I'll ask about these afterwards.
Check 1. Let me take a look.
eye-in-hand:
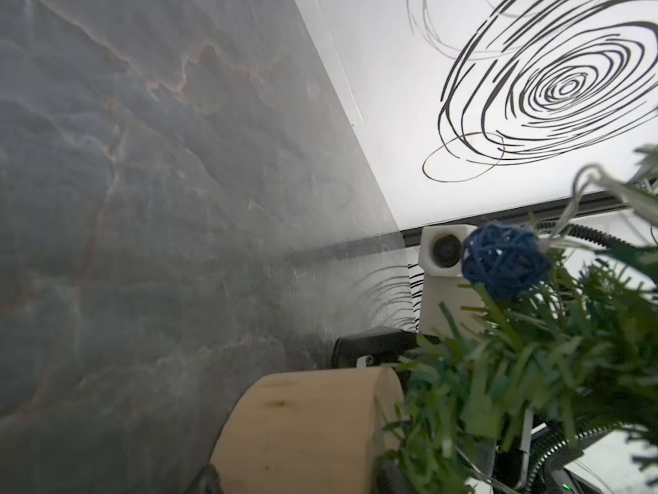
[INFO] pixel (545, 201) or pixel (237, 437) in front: Pixel (237, 437)
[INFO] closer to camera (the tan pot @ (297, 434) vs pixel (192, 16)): The tan pot @ (297, 434)
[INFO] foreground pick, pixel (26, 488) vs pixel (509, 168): Pixel (26, 488)
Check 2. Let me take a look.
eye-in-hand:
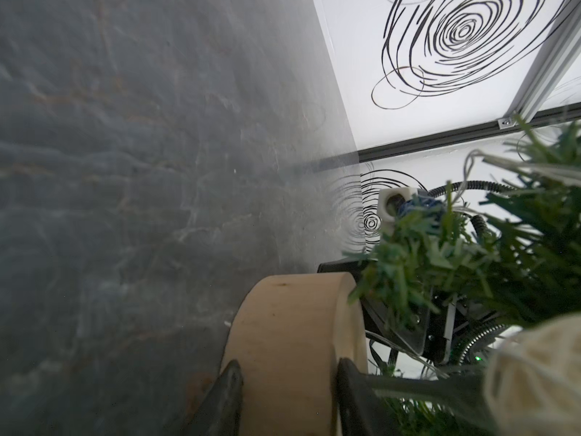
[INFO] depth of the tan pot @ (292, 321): 10.9 centimeters
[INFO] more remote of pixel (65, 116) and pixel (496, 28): Pixel (496, 28)
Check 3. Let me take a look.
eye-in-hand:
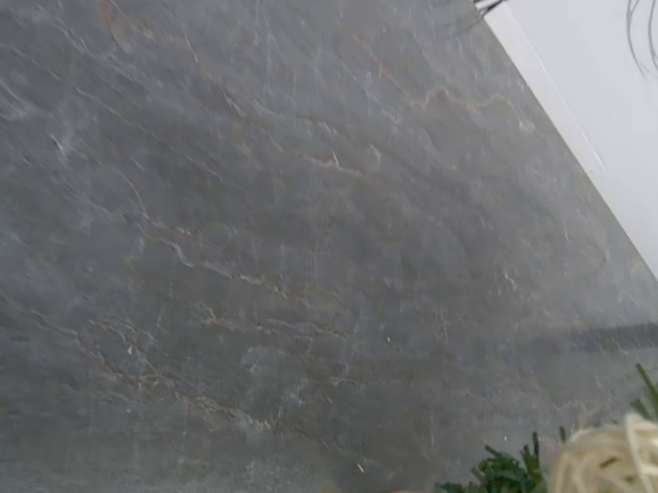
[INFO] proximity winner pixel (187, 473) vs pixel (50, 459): Pixel (50, 459)
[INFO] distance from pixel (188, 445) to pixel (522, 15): 50.7 centimeters
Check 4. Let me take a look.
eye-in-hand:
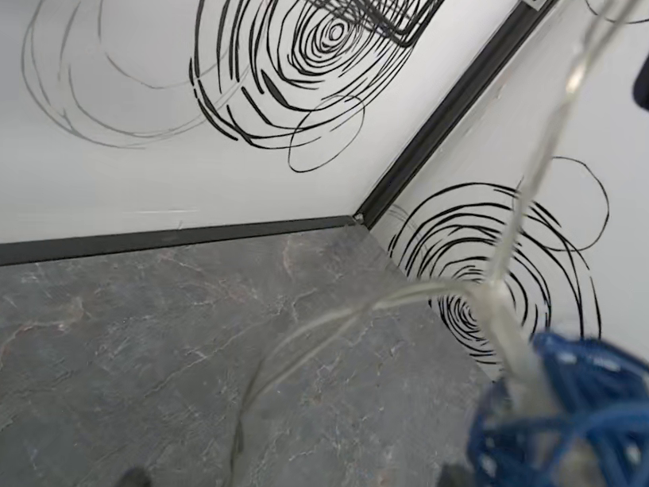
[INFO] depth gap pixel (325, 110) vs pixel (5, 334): 24.5 centimeters
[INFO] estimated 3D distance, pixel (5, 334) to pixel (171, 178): 21.1 centimeters
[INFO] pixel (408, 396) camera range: 60.8 centimeters
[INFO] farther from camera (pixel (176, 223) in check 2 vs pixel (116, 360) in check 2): Pixel (176, 223) in check 2
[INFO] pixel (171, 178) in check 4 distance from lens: 52.9 centimeters
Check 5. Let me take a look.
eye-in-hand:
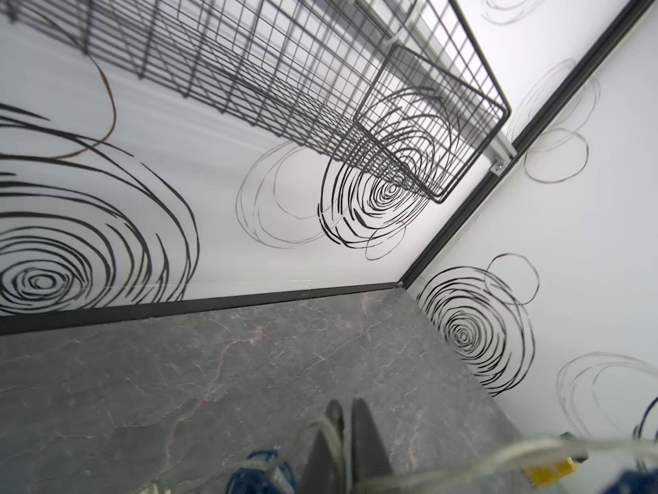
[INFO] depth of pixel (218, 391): 33.8 centimeters
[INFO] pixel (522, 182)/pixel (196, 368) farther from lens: Pixel (522, 182)
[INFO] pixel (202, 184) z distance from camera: 34.4 centimeters
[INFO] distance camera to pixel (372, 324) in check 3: 26.7 centimeters
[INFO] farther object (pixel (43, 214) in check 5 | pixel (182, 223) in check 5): Pixel (182, 223) in check 5
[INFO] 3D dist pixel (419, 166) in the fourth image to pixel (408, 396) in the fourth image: 35.2 centimeters
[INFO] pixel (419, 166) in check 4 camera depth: 83.1 centimeters
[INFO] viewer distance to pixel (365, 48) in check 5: 30.6 centimeters
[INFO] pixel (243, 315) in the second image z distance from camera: 11.7 centimeters
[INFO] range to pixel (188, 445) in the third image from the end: 17.9 centimeters
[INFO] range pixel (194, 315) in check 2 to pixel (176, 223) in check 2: 3.3 centimeters
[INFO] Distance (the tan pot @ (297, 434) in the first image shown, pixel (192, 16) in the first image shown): 13.9 centimeters
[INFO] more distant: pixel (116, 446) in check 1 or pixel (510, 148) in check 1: Pixel (510, 148) in check 1
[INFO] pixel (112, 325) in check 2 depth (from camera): 6.5 centimeters
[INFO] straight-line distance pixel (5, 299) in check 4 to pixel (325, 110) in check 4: 37.8 centimeters
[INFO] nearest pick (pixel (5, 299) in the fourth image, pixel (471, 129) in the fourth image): Pixel (5, 299) in the fourth image
